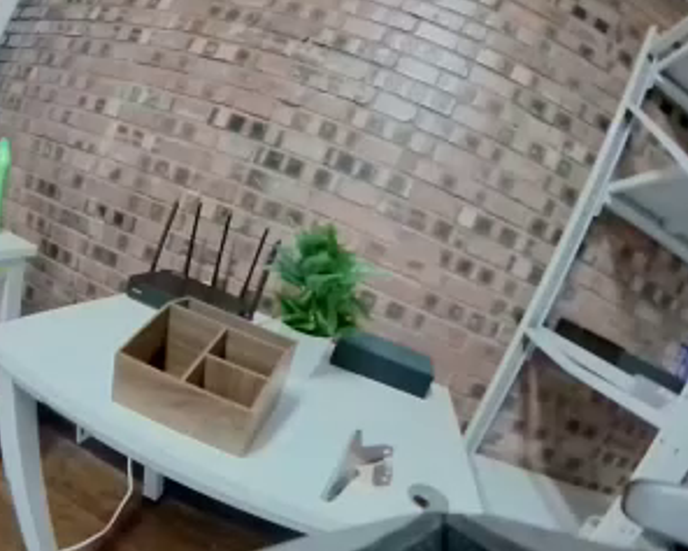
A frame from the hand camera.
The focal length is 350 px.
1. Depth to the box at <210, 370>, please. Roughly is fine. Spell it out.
Forty-four centimetres
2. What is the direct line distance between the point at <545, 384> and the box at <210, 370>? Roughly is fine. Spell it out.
Eighty-five centimetres
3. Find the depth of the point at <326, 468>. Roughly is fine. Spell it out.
Forty-three centimetres
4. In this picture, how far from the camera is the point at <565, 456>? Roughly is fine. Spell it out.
Eighty-three centimetres
